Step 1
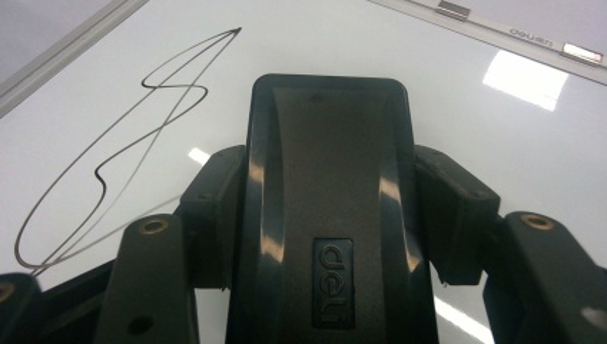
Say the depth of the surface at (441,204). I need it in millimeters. 73 millimetres
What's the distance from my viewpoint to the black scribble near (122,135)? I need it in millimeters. 157 millimetres
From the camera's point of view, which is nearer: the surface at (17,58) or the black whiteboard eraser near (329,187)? the black whiteboard eraser near (329,187)
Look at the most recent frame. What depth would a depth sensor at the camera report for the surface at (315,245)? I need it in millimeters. 71 millimetres
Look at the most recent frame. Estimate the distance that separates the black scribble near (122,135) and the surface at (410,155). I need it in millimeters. 142 millimetres
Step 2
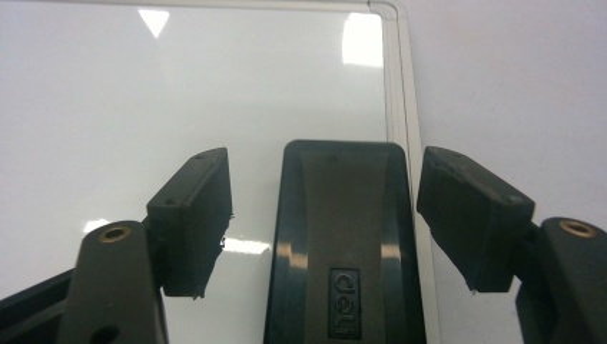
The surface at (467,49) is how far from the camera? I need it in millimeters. 219 millimetres
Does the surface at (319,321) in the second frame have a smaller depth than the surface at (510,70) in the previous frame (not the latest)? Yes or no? yes
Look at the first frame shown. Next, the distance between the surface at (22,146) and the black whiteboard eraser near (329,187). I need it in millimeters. 169 millimetres
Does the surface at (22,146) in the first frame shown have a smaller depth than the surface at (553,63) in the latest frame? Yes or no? yes
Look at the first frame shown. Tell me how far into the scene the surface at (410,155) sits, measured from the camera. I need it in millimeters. 82 millimetres
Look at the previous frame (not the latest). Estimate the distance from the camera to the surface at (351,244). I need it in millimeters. 72 millimetres
